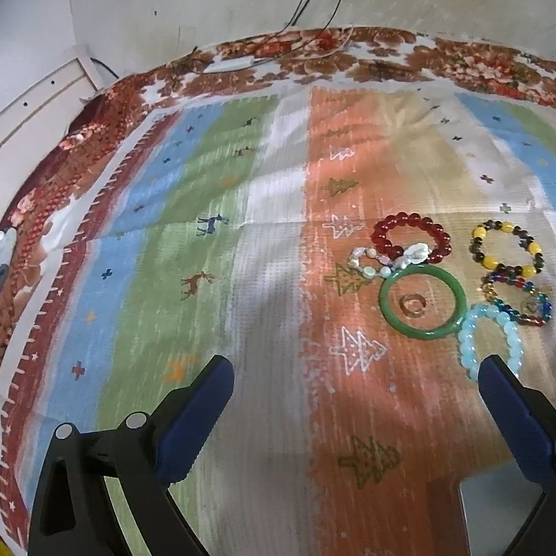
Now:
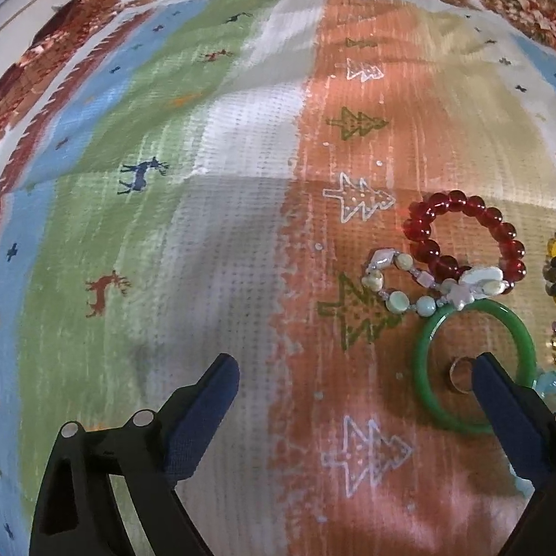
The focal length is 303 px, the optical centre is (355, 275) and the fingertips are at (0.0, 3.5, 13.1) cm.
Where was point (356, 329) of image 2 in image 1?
[346, 287]
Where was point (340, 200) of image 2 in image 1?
[332, 228]
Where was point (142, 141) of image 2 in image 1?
[209, 205]
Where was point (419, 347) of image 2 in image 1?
[383, 293]
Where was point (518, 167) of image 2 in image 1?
[446, 192]
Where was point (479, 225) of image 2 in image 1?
[419, 229]
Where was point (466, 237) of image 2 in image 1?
[411, 237]
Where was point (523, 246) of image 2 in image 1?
[449, 235]
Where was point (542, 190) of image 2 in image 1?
[466, 202]
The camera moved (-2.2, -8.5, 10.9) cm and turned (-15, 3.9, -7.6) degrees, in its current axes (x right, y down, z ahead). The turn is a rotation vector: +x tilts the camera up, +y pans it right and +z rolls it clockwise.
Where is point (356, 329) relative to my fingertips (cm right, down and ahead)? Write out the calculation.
Same point in image 1: (346, 287)
Lens distortion: small
Without the rotation = (346, 287) rotated by (15, -3.9, 7.6) degrees = (329, 204)
Parallax in y = 204 - 329 = -125 px
Pixels from centre = 204 - 275 = -71 px
Depth = (focal length * move down - pixels from centre * move ahead) / parallax = (303 * (-8.5) - (-71) * 10.9) / (-125) = (-2575.5 - (-773.9)) / (-125) = -1801.6 / (-125) = 14.4 cm
Right of the camera = (x - centre x) * depth / focal length = (356 - 355) * 14.4 / 303 = 0.0 cm
Down from the camera = (y - centre y) * depth / focal length = (329 - 275) * 14.4 / 303 = 2.6 cm
Offset = (right, down, depth) - fingertips = (0.0, 2.6, 14.4) - (0.0, 3.5, 13.1) = (0.0, -0.9, 1.3) cm
Between the fingers? no
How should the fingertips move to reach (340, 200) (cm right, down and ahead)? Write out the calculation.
Same point in image 1: (332, 228)
Lens distortion: small
Without the rotation = (332, 228) rotated by (15, -3.9, 7.6) degrees = (321, 136)
Parallax in y = 136 - 200 = -64 px
Pixels from centre = 136 - 275 = -139 px
Depth = (focal length * move down - pixels from centre * move ahead) / parallax = (303 * (-8.5) - (-139) * 10.9) / (-64) = (-2575.5 - (-1515.1)) / (-64) = -1060.4 / (-64) = 16.6 cm
Right of the camera = (x - centre x) * depth / focal length = (340 - 355) * 16.6 / 303 = -0.8 cm
Down from the camera = (y - centre y) * depth / focal length = (200 - 275) * 16.6 / 303 = -4.1 cm
Offset = (right, down, depth) - fingertips = (-0.8, -4.1, 16.6) - (0.0, 3.5, 13.1) = (-0.8, -7.6, 3.5) cm
Between the fingers? no
